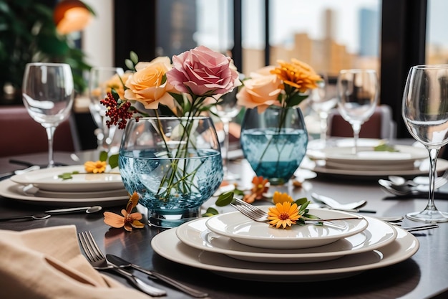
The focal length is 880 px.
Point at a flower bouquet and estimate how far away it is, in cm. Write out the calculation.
Pixel: (171, 132)
Opposite edges: (162, 226), (179, 54)
Span in pixels = √((179 − 162)² + (226 − 54)²) = 173 px
True span ≈ 23.6 cm
Depth = focal length × true span / span in pixels = 880 × 23.6 / 173 = 120.0 cm
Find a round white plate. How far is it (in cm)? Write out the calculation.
Pixel: (284, 270)
Opposite edges: (153, 249), (408, 257)
Span in pixels = √((408 − 153)² + (257 − 249)²) = 255 px
True span ≈ 27.8 cm
Depth = focal length × true span / span in pixels = 880 × 27.8 / 255 = 95.9 cm
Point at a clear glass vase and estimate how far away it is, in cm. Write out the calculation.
Pixel: (170, 165)
Opposite edges: (163, 117), (179, 224)
Span in pixels = √((179 − 163)² + (224 − 117)²) = 108 px
True span ≈ 14.7 cm
Depth = focal length × true span / span in pixels = 880 × 14.7 / 108 = 119.8 cm
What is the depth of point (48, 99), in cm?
160.7
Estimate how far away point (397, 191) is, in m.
1.437
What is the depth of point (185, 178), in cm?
118.4
